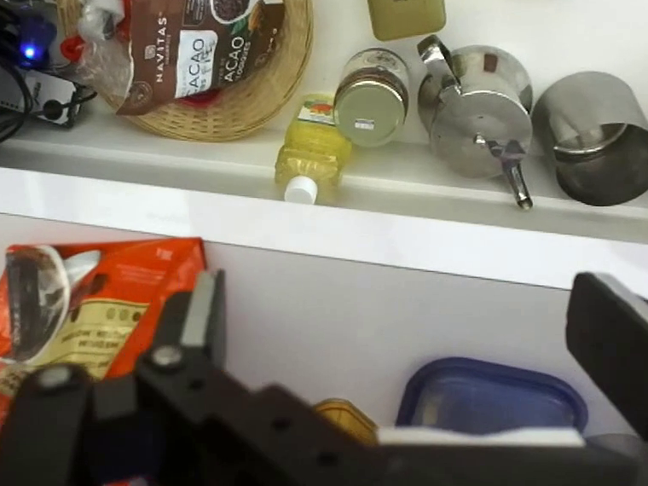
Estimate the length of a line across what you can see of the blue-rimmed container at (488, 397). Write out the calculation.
Physical size ≈ 7.7 cm
Edge pixels: (405, 388), (587, 410)
Size in pixels = √((587 - 405)² + (410 - 388)²) = 183 px
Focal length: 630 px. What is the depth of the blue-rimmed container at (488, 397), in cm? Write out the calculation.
Depth = focal length × physical size / size in pixels = 630 × 7.7 / 183 = 26.5 cm
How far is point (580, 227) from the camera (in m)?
0.633
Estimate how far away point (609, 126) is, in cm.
59.7
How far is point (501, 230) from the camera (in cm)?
28.1
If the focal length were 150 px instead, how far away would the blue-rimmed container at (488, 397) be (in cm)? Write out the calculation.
Depth = focal length × physical size / size in pixels = 150 × 7.7 / 183 = 6.3 cm
